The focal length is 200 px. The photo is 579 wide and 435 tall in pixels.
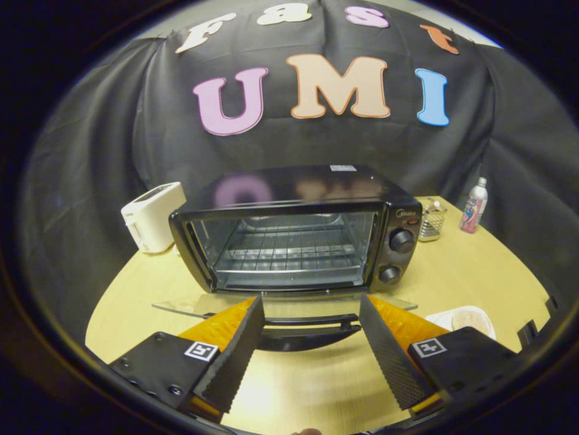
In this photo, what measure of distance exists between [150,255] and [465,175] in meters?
1.29

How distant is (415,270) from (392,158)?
0.52m

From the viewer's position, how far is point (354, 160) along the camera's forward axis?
0.67 m

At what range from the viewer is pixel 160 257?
0.45 meters

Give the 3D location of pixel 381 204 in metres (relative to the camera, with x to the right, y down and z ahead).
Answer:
(0.109, -0.019, 0.219)

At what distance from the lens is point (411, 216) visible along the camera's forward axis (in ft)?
0.71

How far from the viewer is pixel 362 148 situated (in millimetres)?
646

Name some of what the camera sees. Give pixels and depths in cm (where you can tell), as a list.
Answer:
- bottle (473, 205): 39.5 cm
- white toaster (152, 215): 43.0 cm
- wire basket (432, 221)
- toaster oven (295, 232): 44.1 cm

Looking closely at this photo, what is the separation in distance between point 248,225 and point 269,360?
0.35 metres

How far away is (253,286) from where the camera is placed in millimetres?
308

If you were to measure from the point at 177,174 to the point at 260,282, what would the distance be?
0.70m

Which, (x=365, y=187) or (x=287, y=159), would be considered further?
(x=287, y=159)

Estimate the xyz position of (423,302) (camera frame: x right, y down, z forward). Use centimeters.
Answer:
(23.4, 17.4, 26.1)

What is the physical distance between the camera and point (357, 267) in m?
0.30

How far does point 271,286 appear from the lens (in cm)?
30.7

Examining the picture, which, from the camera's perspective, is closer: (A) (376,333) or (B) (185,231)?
(A) (376,333)

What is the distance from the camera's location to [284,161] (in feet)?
2.28

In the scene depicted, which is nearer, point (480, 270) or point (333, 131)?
point (480, 270)
